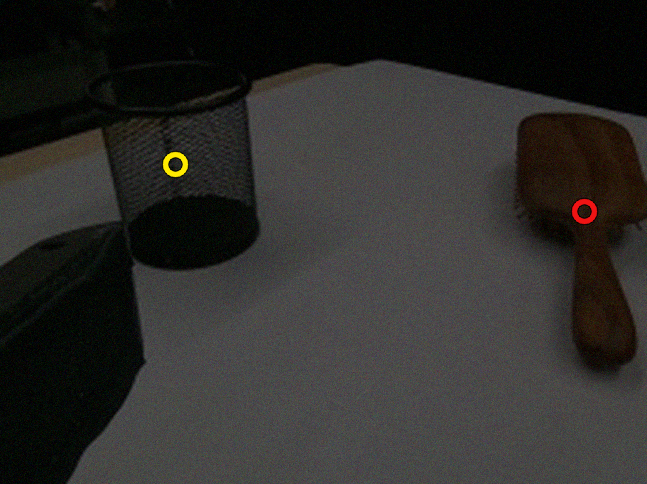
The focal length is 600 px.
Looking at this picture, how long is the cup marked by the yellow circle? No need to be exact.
128 mm.
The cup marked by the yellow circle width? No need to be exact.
76 mm.
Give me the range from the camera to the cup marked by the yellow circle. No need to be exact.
319 mm.
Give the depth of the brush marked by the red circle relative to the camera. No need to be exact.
357 mm.
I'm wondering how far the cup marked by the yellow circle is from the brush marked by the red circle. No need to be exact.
234 mm.
